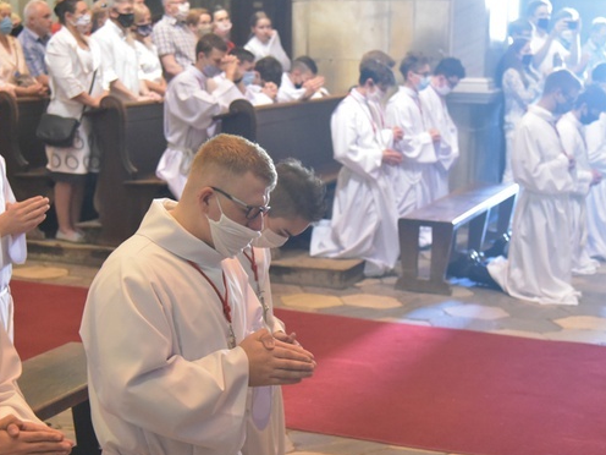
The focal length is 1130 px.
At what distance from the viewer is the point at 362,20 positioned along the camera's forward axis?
35.3ft

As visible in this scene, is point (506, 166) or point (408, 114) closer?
point (408, 114)

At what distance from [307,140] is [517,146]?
2222mm

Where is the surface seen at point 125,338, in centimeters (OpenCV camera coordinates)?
(-41, 26, 259)

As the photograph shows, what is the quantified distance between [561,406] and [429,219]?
2.59 meters

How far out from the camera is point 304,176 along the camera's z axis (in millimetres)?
3865

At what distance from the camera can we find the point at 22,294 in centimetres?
743

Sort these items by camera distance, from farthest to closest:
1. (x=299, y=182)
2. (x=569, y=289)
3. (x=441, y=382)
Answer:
1. (x=569, y=289)
2. (x=441, y=382)
3. (x=299, y=182)

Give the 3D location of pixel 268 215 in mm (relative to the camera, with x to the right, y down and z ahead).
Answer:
(-121, -40, 3896)

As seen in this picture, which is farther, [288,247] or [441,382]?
[288,247]

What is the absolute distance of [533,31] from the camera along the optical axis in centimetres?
1193

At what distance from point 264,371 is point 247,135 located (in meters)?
5.63

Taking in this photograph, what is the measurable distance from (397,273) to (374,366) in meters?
2.56

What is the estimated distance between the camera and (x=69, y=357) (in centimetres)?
442

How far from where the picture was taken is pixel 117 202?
8445 mm

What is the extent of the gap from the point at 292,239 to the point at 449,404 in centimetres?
365

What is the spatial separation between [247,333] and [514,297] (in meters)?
5.14

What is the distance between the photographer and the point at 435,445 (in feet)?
16.2

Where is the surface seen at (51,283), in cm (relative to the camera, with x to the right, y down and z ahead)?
(-175, 39, 779)

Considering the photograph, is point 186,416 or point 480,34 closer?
point 186,416

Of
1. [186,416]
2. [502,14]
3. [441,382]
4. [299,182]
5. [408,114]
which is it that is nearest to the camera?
[186,416]

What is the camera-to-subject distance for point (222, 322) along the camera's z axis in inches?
112

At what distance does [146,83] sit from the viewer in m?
9.96
